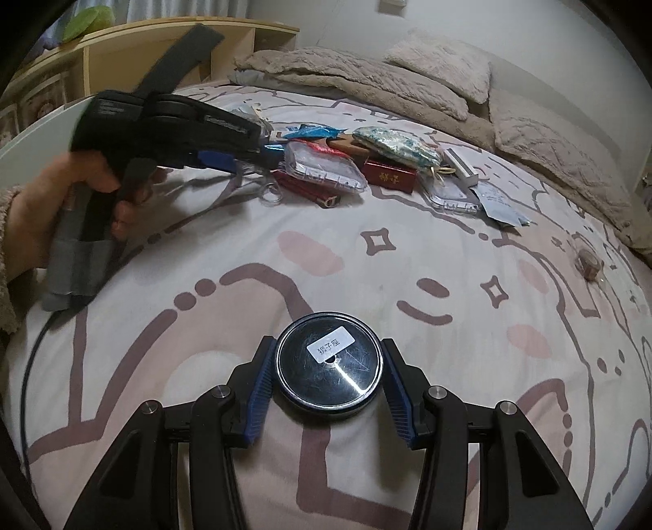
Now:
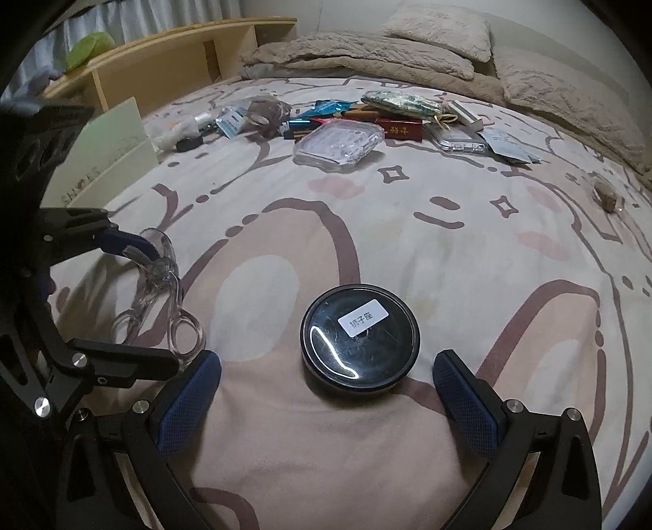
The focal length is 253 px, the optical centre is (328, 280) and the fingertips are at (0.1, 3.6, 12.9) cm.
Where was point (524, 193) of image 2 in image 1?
[514, 271]
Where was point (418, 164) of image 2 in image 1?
[407, 227]
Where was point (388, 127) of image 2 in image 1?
[377, 173]
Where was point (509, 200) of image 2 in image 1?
[499, 282]
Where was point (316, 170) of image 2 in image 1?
[288, 223]
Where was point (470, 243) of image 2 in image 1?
[457, 345]
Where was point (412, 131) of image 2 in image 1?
[403, 181]
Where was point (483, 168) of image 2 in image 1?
[474, 234]
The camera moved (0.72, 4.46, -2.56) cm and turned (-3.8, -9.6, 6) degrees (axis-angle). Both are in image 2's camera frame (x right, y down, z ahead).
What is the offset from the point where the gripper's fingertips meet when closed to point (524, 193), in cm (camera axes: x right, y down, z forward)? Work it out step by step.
In image 1: (514, 271)
Lens distortion: too large to triangulate
Estimated depth: about 18.0 cm
Right of the camera: about 19.1 cm
Down from the camera: about -8.5 cm
Offset = (right, down, depth) - fingertips = (19.1, -8.5, 18.0) - (0.1, 3.6, 12.9) = (19.0, -12.1, 5.1) cm
Between the fingers? no
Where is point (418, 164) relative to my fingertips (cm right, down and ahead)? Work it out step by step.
In image 1: (407, 227)
Lens distortion: too large to triangulate
Estimated depth: about 21.2 cm
Right of the camera: about 8.7 cm
Down from the camera: about -11.1 cm
Offset = (right, down, depth) - fingertips = (8.7, -11.1, 21.2) - (0.1, 3.6, 12.9) = (8.6, -14.7, 8.3) cm
Between the fingers? no
